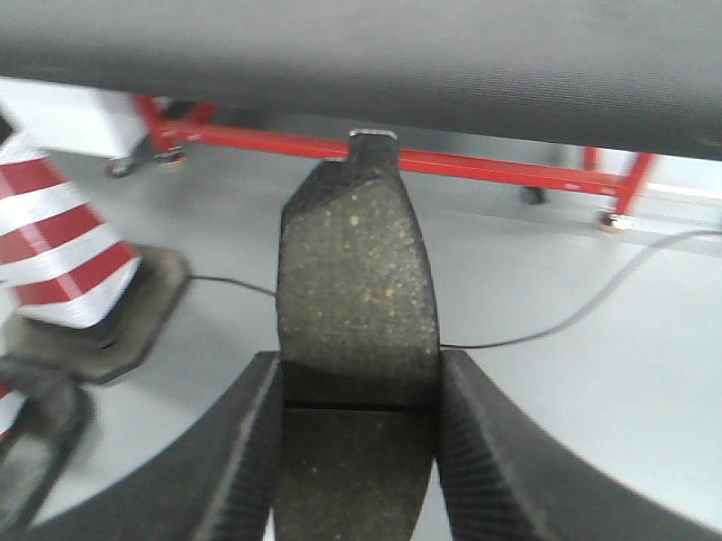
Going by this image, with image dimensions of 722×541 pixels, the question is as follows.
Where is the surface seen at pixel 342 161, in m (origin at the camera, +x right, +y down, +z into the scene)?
(-0.004, -0.019, 0.118)

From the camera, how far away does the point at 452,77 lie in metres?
0.632

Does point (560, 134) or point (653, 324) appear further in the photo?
point (653, 324)

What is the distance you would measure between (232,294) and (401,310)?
48.94 inches

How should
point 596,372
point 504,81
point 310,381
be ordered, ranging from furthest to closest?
1. point 596,372
2. point 504,81
3. point 310,381

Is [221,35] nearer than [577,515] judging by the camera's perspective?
No

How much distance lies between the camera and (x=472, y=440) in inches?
3.60

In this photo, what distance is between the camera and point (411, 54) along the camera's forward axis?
0.628m

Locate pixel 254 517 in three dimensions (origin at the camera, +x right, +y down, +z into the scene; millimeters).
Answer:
(-17, 42, 88)

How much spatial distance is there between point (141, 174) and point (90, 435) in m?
0.801

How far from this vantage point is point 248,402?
0.303 ft

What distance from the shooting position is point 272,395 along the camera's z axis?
0.100 m

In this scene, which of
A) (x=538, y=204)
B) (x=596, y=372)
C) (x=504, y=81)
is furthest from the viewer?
(x=538, y=204)

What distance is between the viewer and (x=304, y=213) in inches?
4.32

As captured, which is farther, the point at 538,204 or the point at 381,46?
the point at 538,204

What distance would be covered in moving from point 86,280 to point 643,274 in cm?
129.9

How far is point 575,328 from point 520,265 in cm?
20.9

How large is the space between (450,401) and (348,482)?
0.097 feet

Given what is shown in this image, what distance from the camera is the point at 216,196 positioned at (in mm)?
1550

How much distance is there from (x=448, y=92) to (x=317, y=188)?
22.24 inches

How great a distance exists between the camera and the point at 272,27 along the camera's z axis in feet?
2.198

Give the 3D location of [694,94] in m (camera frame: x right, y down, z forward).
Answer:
(0.341, -0.162, 0.574)

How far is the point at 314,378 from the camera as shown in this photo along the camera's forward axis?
0.112 meters
